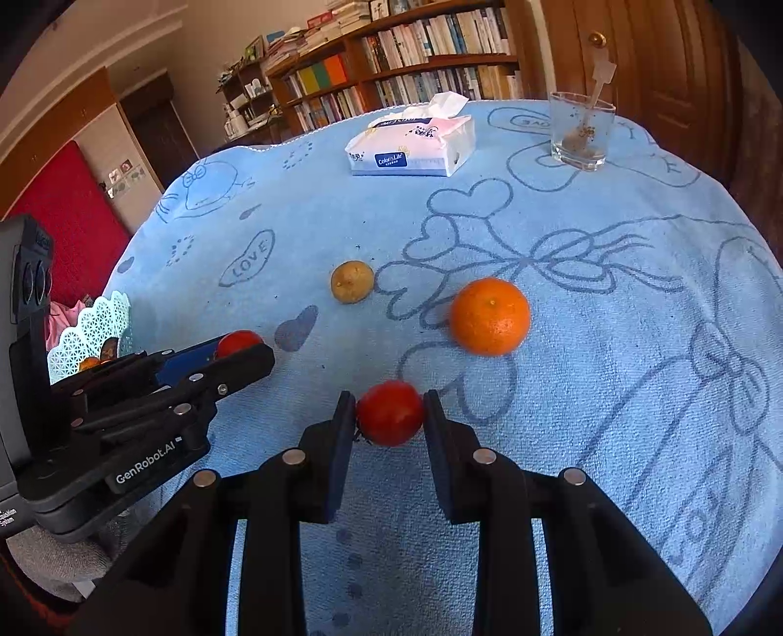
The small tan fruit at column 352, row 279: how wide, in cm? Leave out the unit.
2.7
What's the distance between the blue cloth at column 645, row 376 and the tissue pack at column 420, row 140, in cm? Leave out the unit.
26.8
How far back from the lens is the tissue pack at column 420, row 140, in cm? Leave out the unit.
25.2
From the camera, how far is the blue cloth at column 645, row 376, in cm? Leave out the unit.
11.0
